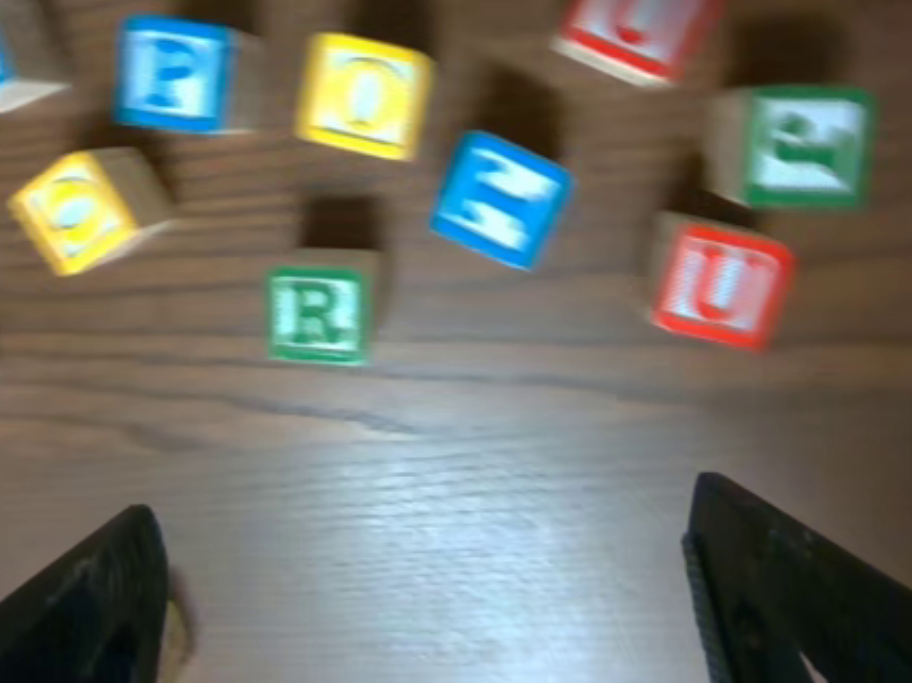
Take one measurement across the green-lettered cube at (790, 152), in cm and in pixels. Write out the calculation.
True span ≈ 3.1 cm
Edges: (790, 86), (790, 207)
Apparent span = 207 - 86 = 121 px
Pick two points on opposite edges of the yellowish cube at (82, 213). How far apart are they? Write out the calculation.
True span ≈ 4.3 cm
Edges: (37, 244), (150, 169)
Apparent span = √((150 - 37)² + (244 - 169)²) = 136 px
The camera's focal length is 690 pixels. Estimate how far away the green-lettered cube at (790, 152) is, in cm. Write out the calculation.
Distance = focal length · true span / apparent span = 690 · 3.1 / 121 = 17.7 cm
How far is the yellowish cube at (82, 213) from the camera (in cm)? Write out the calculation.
Distance = focal length · true span / apparent span = 690 · 4.3 / 136 = 21.8 cm
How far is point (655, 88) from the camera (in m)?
0.21
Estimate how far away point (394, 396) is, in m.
0.24
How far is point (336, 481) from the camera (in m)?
0.26
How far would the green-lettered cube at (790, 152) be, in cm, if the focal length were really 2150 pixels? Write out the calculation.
Distance = focal length · true span / apparent span = 2150 · 3.1 / 121 = 55.1 cm
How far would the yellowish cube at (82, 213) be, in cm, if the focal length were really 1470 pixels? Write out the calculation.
Distance = focal length · true span / apparent span = 1470 · 4.3 / 136 = 46.5 cm
